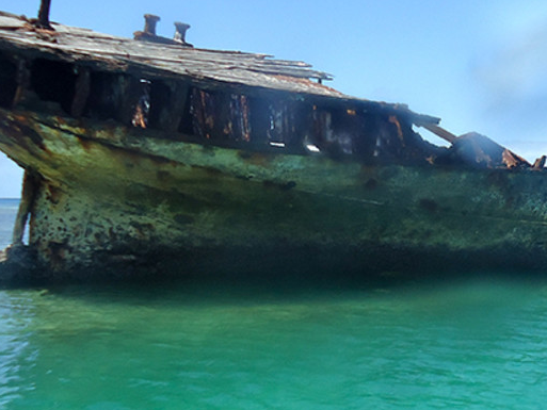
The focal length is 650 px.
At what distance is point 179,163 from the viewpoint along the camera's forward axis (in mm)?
8496

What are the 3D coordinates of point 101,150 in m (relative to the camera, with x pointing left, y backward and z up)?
(2.01, -8.48, 0.65)

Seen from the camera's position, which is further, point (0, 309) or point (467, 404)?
point (0, 309)

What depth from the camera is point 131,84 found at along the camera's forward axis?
831cm

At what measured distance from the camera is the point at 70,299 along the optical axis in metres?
9.03

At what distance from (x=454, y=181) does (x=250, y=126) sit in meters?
3.19

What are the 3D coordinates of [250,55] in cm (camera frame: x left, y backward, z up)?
(37, -1219, 271)

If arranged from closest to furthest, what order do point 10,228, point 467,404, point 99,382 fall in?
point 467,404, point 99,382, point 10,228

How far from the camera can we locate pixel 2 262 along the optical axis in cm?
1046

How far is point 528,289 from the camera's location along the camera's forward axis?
380 inches

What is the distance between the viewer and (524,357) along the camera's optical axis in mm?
5821

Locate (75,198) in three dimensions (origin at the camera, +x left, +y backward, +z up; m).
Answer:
(2.63, -9.60, 0.08)

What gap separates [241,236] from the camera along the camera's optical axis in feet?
31.6

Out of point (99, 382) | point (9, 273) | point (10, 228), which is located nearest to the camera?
point (99, 382)

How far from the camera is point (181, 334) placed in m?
7.03

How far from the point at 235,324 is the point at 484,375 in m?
3.11

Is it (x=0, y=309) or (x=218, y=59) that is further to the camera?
(x=218, y=59)

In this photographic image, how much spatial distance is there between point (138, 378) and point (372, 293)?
4452 millimetres

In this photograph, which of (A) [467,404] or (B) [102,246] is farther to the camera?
(B) [102,246]

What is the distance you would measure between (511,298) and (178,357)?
16.4ft

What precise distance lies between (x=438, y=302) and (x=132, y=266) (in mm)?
4489

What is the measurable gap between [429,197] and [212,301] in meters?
3.48

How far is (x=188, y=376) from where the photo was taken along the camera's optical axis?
561cm
